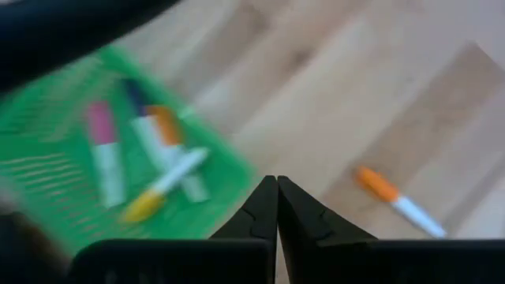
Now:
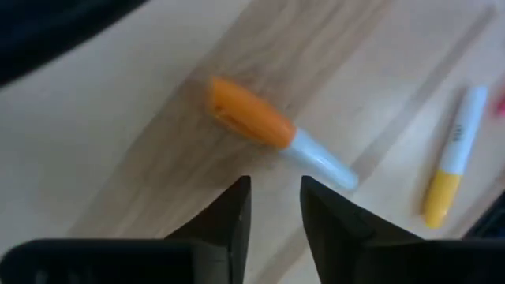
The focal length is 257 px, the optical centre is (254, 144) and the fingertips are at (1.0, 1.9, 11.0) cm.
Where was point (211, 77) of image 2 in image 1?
[358, 166]
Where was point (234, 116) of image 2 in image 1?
[369, 184]
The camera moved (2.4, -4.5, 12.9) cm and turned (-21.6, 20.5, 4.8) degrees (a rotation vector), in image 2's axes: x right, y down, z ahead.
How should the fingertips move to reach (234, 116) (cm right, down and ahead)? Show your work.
Same point in image 1: (369, 184)
Lens distortion: small
Without the rotation = (369, 184) rotated by (21.6, -20.5, -4.8) degrees = (269, 80)
Parallax in y = 80 - 116 = -36 px
Pixels from centre = 80 - 144 = -64 px
Depth = (focal length · move down - pixels from centre · move ahead) / parallax = (257 · (-4.5) - (-64) · 12.9) / (-36) = (-1156.5 - (-825.6)) / (-36) = -330.9 / (-36) = 9.2 cm
Right of the camera = (x - centre x) · depth / focal length = (234 - 254) · 9.2 / 257 = -0.7 cm
Down from the camera = (y - centre y) · depth / focal length = (116 - 144) · 9.2 / 257 = -1.0 cm
Offset = (right, down, depth) - fingertips = (-0.7, -1.0, 9.2) - (1.0, 1.9, 11.0) = (-1.7, -2.9, -1.8) cm
Between the fingers? no
